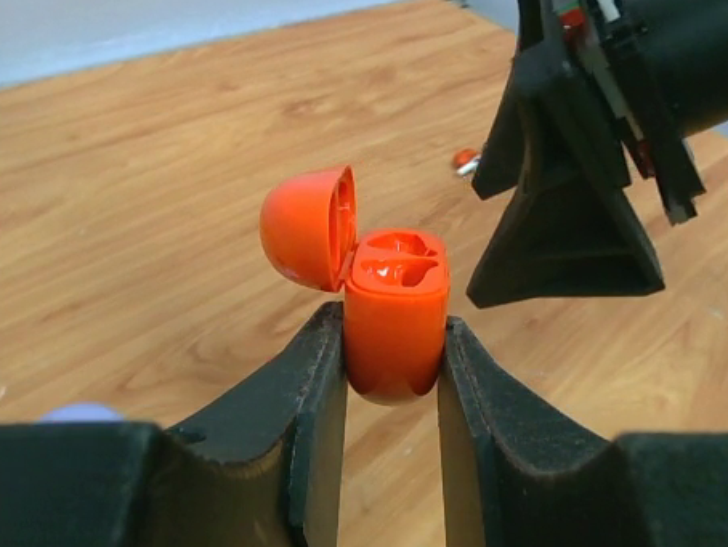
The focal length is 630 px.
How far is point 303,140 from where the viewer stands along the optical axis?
52.9cm

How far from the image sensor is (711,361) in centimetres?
40.1

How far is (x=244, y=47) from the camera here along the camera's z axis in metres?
0.643

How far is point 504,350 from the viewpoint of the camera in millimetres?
386

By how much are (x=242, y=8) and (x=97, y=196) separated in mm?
344

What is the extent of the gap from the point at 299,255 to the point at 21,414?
0.862ft

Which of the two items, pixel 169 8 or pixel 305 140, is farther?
pixel 169 8

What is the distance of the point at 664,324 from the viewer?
422 millimetres

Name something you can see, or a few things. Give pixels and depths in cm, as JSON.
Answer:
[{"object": "orange charging case", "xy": [395, 307], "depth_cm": 11.3}]

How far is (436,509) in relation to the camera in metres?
0.307

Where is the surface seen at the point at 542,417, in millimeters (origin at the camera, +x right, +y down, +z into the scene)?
(24, 20, 85)

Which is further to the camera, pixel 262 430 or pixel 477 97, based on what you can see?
pixel 477 97

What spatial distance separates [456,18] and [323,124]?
1.127 feet

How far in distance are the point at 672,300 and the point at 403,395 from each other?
387 millimetres

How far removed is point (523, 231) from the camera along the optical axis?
226mm

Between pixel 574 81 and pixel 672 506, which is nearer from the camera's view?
pixel 672 506

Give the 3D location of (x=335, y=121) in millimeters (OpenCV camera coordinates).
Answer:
(-25, -137, 561)

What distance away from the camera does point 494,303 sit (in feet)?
0.858
